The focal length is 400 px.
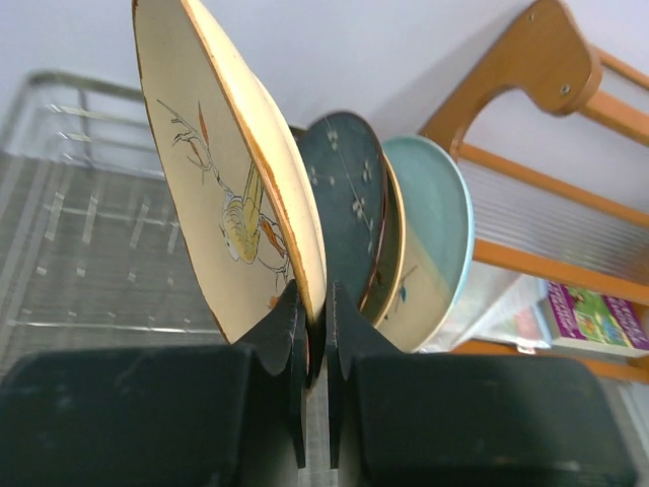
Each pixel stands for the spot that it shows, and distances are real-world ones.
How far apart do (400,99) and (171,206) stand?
259 millimetres

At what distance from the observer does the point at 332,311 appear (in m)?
0.111

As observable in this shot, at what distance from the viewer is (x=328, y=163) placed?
332mm

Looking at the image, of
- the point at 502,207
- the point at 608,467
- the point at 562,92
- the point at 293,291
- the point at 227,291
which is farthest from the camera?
the point at 502,207

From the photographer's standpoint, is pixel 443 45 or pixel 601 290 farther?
pixel 601 290

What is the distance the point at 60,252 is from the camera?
35.7cm

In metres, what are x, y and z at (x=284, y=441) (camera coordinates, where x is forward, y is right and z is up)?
(0.070, -0.007, -0.035)

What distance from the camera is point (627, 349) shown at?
1.854 feet

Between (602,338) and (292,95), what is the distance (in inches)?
20.90

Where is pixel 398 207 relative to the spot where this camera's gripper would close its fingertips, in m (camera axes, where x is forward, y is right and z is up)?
(0.117, 0.051, 0.042)

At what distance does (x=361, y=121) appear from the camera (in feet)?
0.976

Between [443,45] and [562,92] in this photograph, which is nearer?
[562,92]

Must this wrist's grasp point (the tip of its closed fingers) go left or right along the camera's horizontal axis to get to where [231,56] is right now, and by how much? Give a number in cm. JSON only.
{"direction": "left", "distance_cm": 2.4}

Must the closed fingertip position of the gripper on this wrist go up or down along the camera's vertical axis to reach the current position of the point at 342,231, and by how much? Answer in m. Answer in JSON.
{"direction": "up", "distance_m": 0.026}

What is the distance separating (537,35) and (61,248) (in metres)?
0.435

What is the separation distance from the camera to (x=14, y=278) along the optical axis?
1.092 ft

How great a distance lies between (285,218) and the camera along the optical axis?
0.347 feet

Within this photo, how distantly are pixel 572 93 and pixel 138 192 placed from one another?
39.3cm

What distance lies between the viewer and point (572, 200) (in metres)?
0.487

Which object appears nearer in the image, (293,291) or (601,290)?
(293,291)

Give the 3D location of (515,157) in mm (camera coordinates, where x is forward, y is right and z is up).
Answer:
(454, 218, 98)

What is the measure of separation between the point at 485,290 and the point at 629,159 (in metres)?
0.234

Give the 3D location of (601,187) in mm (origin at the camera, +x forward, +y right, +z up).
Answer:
(518, 364, 73)

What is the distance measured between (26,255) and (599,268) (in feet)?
2.405

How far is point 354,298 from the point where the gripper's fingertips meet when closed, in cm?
13.0

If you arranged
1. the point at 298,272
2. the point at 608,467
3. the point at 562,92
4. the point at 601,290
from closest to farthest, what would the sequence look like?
the point at 608,467 → the point at 298,272 → the point at 562,92 → the point at 601,290

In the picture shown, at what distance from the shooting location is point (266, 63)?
1.102ft
